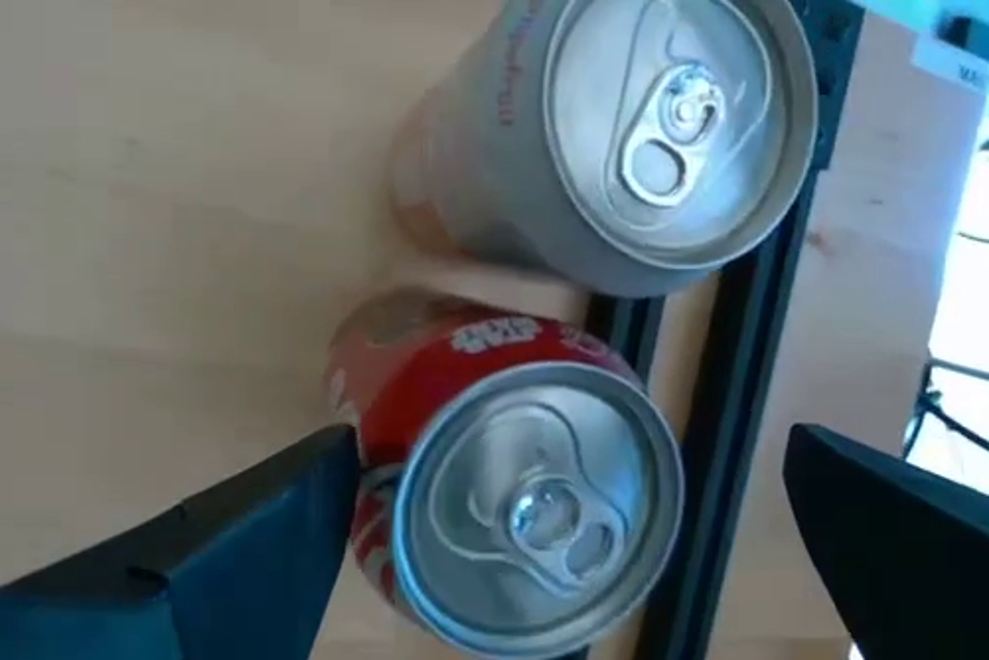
If a photographer sorted just the black frame rail at pixel (737,396) and the paler can at pixel (666,121) into near and far layers, would the black frame rail at pixel (737,396) go in the foreground or the background?

The background

To swap the places of the black frame rail at pixel (737,396) and the red can at pixel (524,508), which way in the image must the red can at pixel (524,508) move, left or right?

Right

Hooking the black frame rail at pixel (737,396) and towing it leftward across the picture would take it which way, away from the centre or toward the centre?

Toward the centre

Suppose a haze effect is added that grows stronger toward the top of the picture; which of the black frame rail at pixel (737,396) or the paler can at pixel (666,121) looks hazier?

The paler can

In a y-up frame laid over the photo, is the y component of the offset vector from the paler can at pixel (666,121) toward the red can at pixel (524,508) negative or positive?

Negative

